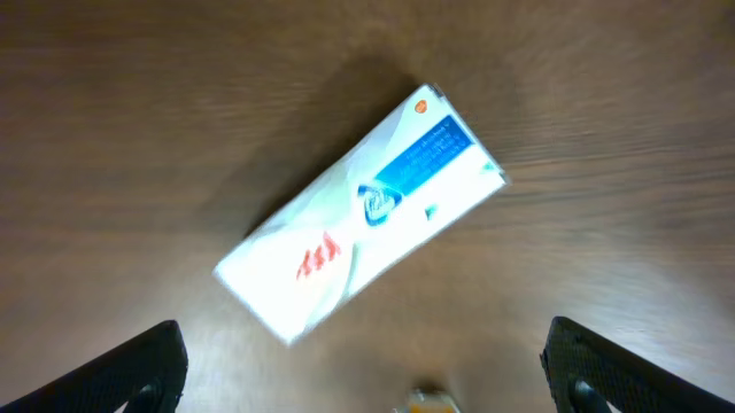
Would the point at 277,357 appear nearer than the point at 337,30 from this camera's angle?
No

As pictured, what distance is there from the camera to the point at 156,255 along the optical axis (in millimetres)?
196

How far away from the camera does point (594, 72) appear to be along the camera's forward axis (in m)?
0.153

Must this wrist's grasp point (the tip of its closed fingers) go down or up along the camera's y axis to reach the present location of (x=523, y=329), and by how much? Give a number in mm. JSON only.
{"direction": "down", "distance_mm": 29}

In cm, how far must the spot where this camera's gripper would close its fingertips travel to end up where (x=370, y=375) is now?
12.7

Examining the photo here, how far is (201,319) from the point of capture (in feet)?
0.675

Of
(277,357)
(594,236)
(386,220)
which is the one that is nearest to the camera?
(386,220)

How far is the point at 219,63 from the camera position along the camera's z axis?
0.165 meters

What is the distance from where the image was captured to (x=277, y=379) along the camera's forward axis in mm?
213

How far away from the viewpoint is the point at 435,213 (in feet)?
0.480

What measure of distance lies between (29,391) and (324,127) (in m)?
0.254

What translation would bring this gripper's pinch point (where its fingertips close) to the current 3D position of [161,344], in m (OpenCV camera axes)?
(-0.047, -0.002, -0.011)

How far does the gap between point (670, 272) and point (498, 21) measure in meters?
0.142

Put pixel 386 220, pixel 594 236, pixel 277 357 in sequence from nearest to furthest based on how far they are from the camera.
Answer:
1. pixel 386 220
2. pixel 594 236
3. pixel 277 357

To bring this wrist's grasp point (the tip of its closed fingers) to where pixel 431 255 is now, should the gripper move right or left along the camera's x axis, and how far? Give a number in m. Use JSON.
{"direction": "right", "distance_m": 0.031}

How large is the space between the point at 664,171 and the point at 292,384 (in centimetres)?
21.6

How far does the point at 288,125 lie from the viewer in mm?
170

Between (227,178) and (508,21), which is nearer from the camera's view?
(508,21)

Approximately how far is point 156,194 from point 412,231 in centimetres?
13.0

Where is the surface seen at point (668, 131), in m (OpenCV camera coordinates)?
(0.128, -0.033, 0.157)

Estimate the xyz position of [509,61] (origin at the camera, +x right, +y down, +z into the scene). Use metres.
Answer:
(0.059, -0.061, 0.155)

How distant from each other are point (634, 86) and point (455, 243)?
100 mm

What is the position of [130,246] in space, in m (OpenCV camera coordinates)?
(-0.126, 0.020, 0.196)

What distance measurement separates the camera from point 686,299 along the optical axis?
178mm

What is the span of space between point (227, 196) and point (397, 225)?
0.292ft

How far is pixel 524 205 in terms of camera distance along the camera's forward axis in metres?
0.172

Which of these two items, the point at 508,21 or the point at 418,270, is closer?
the point at 508,21
